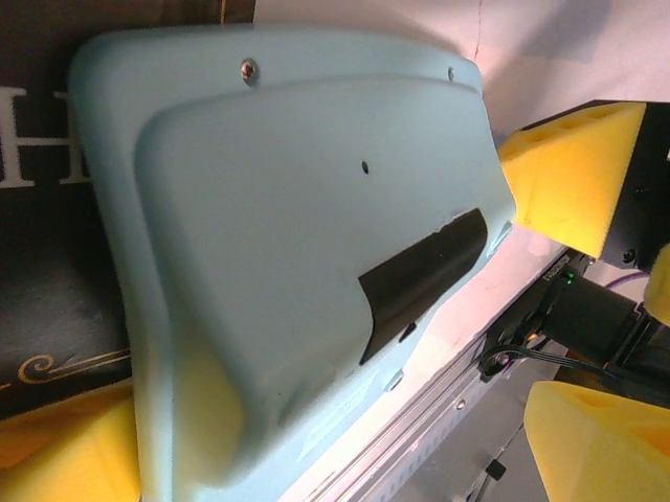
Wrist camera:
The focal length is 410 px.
Input: Tell me how far into the scene the white title at [9, 138] sits, measured from the camera.
1. 2.3 inches
2. 4.3 inches
Output: 1
Input: Tell me how far into the scene the dark brown book at [42, 209] sits, measured from the camera.
1. 4.7 inches
2. 2.6 inches
3. 1.4 inches
Output: 2
Input: Tell me how far into the scene the point at [110, 213] sits, measured from the camera.
1. 1.5 inches
2. 2.1 inches
3. 3.0 inches
4. 4.2 inches
Output: 2
